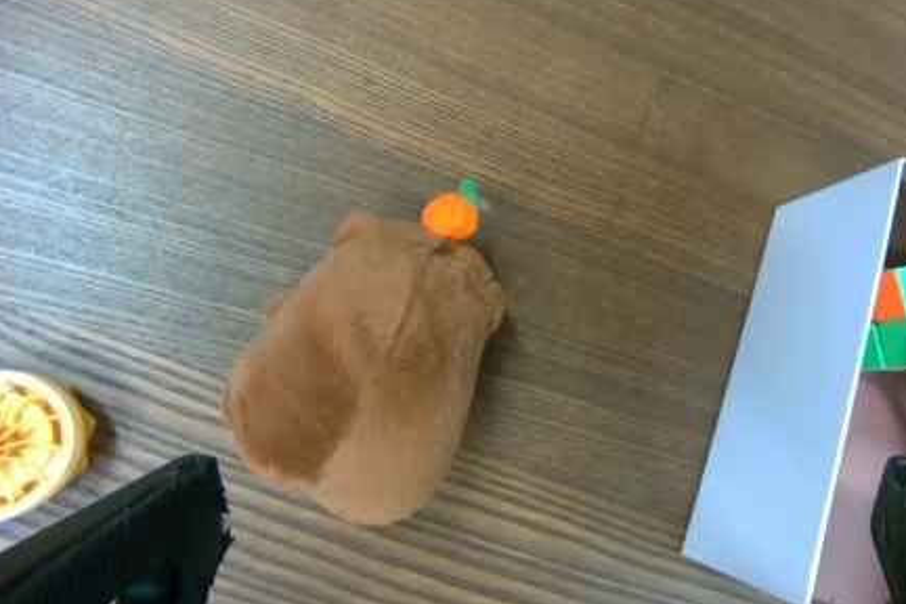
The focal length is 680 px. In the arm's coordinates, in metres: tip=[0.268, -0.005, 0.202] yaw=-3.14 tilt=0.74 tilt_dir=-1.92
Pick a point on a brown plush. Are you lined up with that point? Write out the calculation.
Brown plush: pixel (349, 393)
Where the gripper would land if lowered straight down: (421, 439)
Offset right in the picture: about -0.025 m
Offset up in the picture: about 0.014 m
Picture right, in the arm's axes = (cos(yaw), sin(yaw)) = (cos(-3.14), sin(-3.14)) = (-1.000, -0.002)
Picture up, in the arm's axes = (-sin(yaw), cos(yaw)) = (0.002, -1.000)
Move = offset right * picture right + offset up * picture up = -0.025 * (-1.000, -0.002) + 0.014 * (0.002, -1.000) = (0.025, -0.014) m
Goal = tip + move = (0.268, -0.005) + (0.025, -0.014) = (0.293, -0.019) m
Distance to move = sqrt(0.025^2 + (-0.014)^2) = 0.029 m
Lined up (within 0.02 m)? 0.029 >= 0.02, so no
